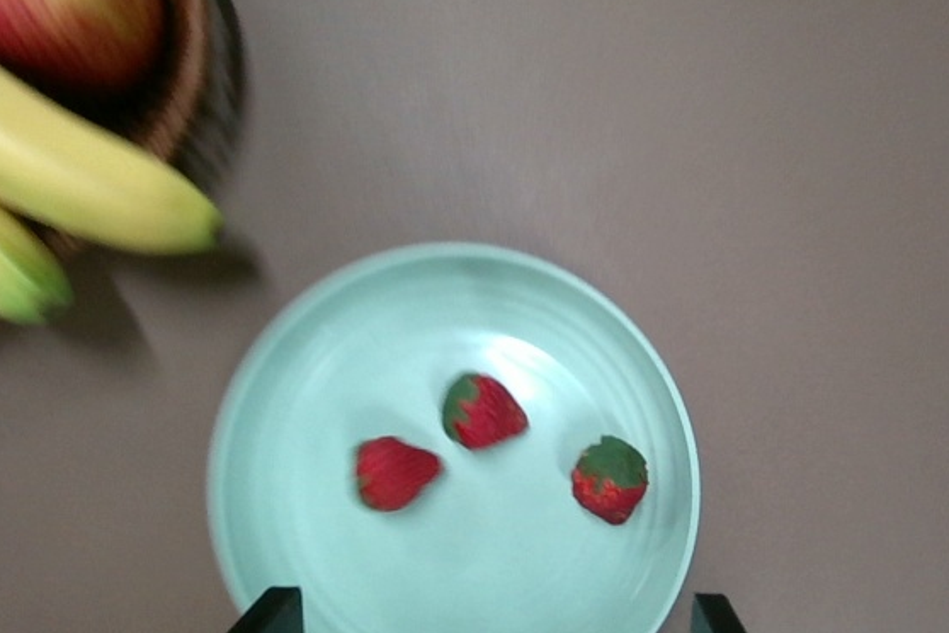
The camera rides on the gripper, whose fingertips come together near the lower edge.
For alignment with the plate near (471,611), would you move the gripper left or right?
left
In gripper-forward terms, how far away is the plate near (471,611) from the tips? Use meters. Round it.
0.12 meters
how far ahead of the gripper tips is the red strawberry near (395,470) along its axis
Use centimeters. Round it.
10 centimeters
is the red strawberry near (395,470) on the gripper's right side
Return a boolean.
false
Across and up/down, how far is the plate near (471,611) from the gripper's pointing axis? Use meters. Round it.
0.02 meters left, then 0.05 meters down
